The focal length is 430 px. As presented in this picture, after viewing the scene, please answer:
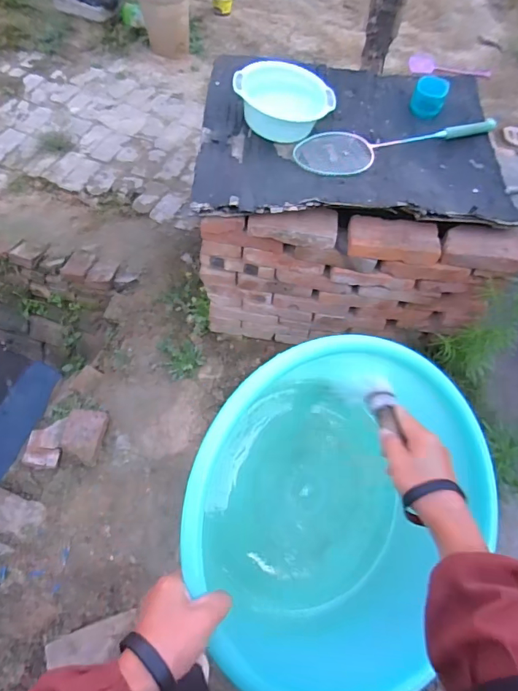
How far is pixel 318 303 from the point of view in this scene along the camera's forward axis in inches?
52.43

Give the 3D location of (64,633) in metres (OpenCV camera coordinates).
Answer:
(-0.515, 0.760, 1.135)

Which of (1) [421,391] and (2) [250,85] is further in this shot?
(2) [250,85]

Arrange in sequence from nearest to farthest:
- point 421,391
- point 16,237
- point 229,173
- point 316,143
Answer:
point 421,391 < point 229,173 < point 316,143 < point 16,237

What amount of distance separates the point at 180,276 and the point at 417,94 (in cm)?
103.2

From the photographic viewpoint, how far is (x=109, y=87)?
94.99 inches

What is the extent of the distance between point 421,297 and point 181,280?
92.9cm

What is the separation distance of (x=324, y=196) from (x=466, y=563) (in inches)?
35.92

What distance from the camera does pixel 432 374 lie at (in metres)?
0.519

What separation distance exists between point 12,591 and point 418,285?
141.1cm

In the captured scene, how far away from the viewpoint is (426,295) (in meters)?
1.225

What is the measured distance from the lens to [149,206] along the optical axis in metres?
1.969

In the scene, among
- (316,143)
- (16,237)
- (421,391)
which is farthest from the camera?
(16,237)

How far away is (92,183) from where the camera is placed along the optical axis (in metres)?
2.016

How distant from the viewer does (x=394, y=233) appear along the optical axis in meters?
1.119

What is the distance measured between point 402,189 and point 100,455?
121.8 centimetres

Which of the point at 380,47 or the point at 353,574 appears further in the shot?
the point at 380,47

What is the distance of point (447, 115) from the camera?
4.469 feet

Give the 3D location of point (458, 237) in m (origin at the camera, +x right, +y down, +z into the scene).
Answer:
(0.523, -0.282, 1.125)

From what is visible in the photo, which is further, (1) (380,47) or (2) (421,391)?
(1) (380,47)

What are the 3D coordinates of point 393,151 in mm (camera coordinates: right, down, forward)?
(397, -574, 1273)

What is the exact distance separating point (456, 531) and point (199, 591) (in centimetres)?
23.7

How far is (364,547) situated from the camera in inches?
23.61
